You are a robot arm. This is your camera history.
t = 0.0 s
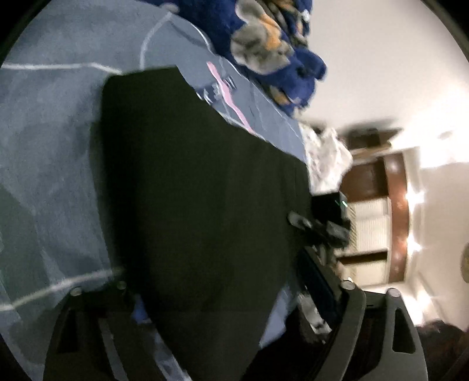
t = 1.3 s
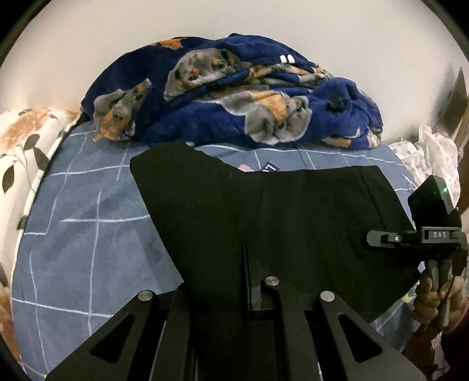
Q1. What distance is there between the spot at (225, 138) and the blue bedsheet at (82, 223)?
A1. 26.4 cm

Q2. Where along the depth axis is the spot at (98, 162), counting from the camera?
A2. 25.3 cm

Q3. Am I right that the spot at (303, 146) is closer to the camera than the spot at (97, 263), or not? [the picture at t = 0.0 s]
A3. nope

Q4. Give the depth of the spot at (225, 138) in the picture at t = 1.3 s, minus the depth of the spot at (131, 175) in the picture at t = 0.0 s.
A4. 21.5 cm

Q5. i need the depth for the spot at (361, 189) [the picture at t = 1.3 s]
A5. 18.5 cm

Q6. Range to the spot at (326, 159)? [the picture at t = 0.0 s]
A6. 117.5 cm

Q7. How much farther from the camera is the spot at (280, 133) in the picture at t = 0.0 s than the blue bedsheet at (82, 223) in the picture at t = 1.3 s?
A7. 24.8 cm

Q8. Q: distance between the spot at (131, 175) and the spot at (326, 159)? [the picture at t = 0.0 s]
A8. 133.7 cm

